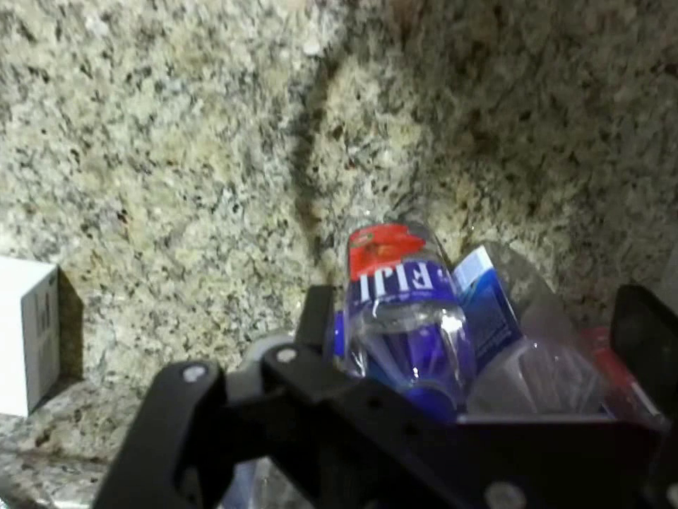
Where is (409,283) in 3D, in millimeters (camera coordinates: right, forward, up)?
(37, 266, -15)

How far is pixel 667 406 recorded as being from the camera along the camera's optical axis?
0.126 metres

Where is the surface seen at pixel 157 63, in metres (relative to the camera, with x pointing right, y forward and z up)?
(-0.107, 0.317, 0.113)

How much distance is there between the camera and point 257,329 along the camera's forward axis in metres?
0.397

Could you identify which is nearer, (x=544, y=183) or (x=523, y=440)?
(x=523, y=440)

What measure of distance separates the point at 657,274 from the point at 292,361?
35.5cm

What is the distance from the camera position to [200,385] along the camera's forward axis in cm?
10.5

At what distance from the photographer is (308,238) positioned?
1.196 feet

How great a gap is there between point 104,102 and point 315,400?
29.5 centimetres

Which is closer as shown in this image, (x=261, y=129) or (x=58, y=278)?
(x=261, y=129)

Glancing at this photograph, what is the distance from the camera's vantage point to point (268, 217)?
14.13 inches

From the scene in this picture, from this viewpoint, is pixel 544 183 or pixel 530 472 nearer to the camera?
pixel 530 472

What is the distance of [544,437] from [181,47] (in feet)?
0.982

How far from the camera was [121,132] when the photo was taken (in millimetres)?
336

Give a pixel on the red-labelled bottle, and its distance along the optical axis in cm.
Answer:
(391, 279), 27.1 cm

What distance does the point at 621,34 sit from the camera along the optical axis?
0.993ft

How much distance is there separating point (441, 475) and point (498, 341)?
19.9 centimetres

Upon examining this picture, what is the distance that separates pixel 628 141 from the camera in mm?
330
